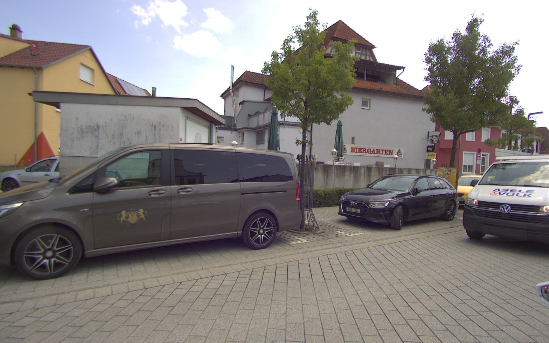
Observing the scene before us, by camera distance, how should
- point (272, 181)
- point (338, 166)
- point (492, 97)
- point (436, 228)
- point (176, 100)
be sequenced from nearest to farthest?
point (272, 181)
point (436, 228)
point (176, 100)
point (492, 97)
point (338, 166)

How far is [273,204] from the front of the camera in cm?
552

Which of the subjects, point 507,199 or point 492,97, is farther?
point 492,97

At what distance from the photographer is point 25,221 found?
141 inches

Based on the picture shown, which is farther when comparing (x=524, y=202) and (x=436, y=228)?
(x=436, y=228)

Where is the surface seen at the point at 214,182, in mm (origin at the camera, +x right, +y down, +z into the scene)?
(-1089, 152, 4926)

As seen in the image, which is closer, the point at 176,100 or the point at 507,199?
the point at 507,199

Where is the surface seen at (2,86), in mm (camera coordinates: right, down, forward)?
(-17524, -5369, 18021)

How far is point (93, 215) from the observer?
3.99 m

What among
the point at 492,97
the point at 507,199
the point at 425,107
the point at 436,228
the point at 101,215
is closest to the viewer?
the point at 101,215

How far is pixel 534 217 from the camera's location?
18.9 feet

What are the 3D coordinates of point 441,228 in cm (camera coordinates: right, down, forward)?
(454, 145, 775)

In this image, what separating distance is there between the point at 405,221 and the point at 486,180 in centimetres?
227

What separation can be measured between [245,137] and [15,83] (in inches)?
606

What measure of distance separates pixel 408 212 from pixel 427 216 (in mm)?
2152

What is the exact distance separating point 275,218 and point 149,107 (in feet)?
18.7

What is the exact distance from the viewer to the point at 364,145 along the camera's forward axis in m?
22.3

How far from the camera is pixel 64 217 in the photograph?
12.5 feet

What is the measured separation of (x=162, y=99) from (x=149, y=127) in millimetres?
926

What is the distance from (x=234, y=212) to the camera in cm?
513

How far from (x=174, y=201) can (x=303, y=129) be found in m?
3.63

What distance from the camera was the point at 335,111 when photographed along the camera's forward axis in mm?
6876

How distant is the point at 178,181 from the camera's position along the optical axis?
4686mm
